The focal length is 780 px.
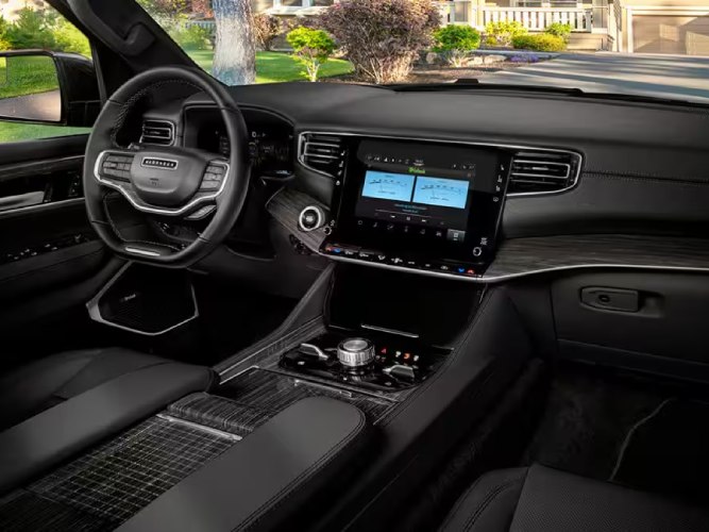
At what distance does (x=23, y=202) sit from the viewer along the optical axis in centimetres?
233

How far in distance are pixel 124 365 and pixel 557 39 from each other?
1.86m

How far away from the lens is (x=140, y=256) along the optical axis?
2078 mm

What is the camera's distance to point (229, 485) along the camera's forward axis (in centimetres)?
115

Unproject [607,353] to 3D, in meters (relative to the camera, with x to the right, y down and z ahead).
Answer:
(0.67, 0.23, 2.08)

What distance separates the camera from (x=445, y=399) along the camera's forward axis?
172 cm

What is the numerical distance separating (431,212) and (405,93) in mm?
666

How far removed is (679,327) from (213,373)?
114 cm

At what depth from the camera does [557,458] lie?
211 cm

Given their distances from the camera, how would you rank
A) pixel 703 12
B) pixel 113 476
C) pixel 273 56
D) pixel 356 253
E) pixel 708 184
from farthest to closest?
pixel 273 56
pixel 703 12
pixel 356 253
pixel 708 184
pixel 113 476

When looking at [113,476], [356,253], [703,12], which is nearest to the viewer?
[113,476]

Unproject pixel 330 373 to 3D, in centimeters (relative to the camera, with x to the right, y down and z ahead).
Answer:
(-6, 25, 182)

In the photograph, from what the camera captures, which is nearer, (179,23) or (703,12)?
(703,12)

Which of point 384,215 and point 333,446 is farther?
point 384,215

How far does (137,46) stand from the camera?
2.47 meters

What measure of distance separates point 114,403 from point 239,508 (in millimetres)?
447

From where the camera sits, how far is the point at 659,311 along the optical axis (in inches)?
77.0

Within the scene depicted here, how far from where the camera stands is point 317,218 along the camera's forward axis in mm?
2225

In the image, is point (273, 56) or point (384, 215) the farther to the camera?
point (273, 56)

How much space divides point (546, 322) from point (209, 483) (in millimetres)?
1235

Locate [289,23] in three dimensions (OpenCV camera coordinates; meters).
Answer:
(-0.31, -1.16, 3.74)

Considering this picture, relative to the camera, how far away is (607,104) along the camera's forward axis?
2118mm

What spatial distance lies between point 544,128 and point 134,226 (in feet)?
4.51
